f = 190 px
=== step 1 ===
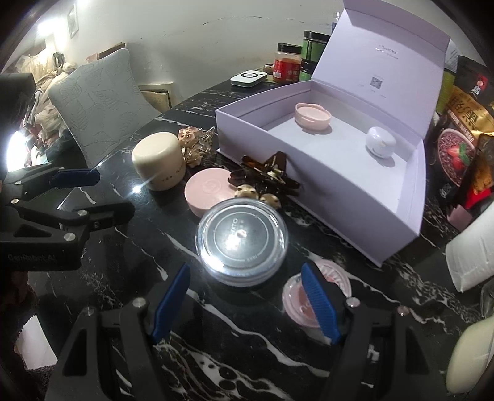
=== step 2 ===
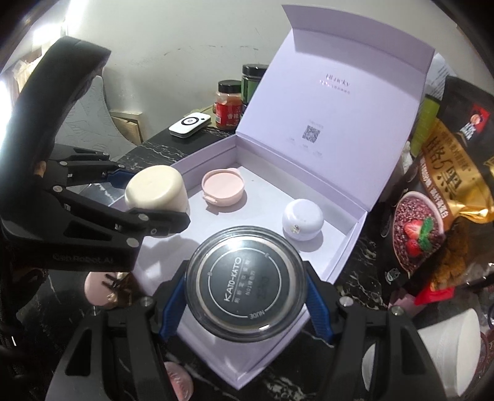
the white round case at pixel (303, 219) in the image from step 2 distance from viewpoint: 20.6 centimetres
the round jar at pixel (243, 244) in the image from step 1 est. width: 6.5 centimetres
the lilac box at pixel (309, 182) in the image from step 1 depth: 15.4 centimetres
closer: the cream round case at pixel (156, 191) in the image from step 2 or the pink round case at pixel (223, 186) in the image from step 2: the cream round case
